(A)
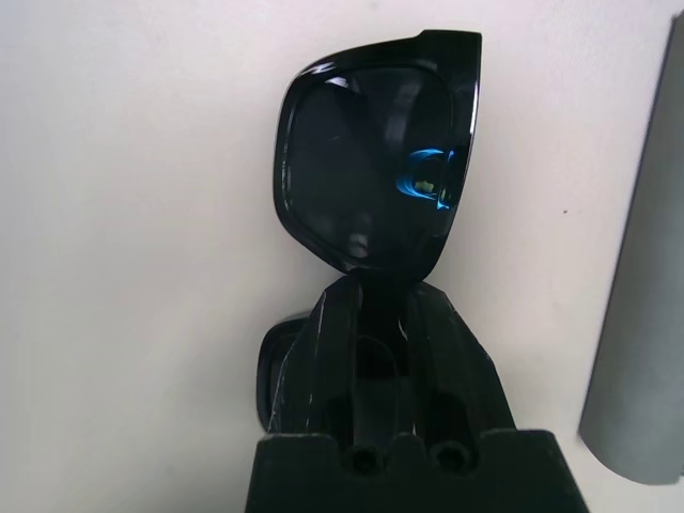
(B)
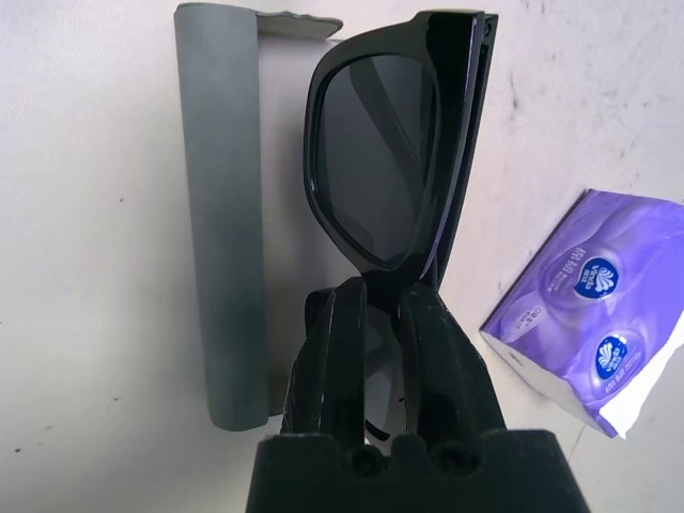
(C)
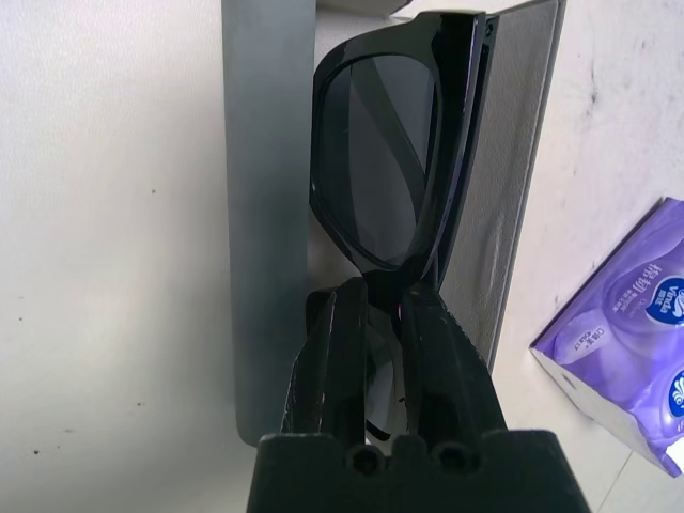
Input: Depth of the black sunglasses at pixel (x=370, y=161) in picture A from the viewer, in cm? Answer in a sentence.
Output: I'd estimate 11 cm.
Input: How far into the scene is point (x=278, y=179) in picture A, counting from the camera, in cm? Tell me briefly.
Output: Close to 12 cm.
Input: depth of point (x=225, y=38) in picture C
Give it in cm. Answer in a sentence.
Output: I'd say 12 cm.
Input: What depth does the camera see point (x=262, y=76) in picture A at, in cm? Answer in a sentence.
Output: Its depth is about 11 cm.
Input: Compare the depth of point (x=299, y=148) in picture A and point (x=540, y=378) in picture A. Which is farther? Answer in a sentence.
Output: Point (x=540, y=378) in picture A is deeper.
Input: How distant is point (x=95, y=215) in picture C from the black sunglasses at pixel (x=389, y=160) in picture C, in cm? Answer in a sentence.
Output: The distance is about 9 cm.
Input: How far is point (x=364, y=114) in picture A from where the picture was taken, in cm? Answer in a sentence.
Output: The depth is 11 cm.
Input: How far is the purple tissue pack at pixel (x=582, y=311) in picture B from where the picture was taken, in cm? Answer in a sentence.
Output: The purple tissue pack at pixel (x=582, y=311) in picture B sits about 23 cm away.
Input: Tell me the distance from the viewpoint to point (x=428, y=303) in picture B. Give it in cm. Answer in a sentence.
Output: I'd say 10 cm.
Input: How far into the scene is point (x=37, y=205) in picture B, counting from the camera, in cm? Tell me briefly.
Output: 13 cm from the camera.
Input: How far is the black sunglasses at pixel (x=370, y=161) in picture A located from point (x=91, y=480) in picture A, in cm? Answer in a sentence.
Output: I'd say 14 cm.
